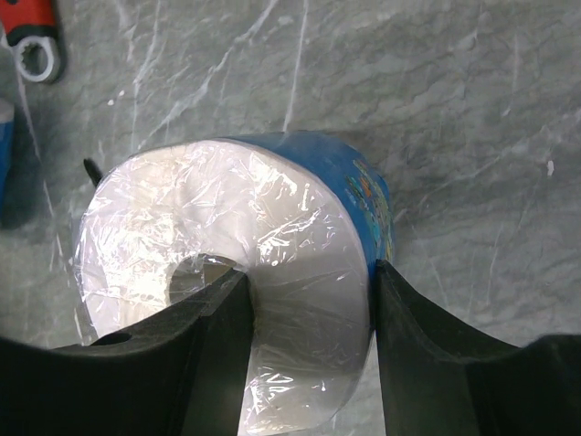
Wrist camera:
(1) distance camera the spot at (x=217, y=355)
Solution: 0.094 meters
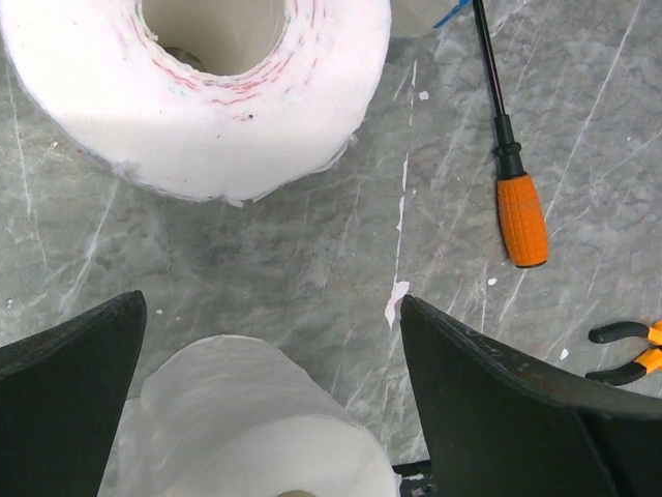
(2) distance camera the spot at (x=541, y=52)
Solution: 0.330 meters
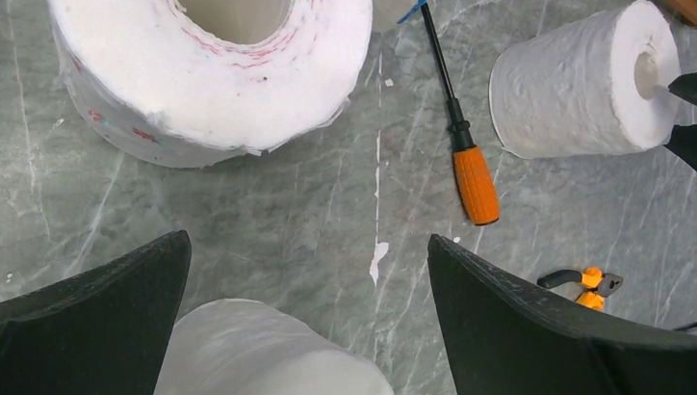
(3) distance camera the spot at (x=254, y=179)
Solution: 0.260 meters
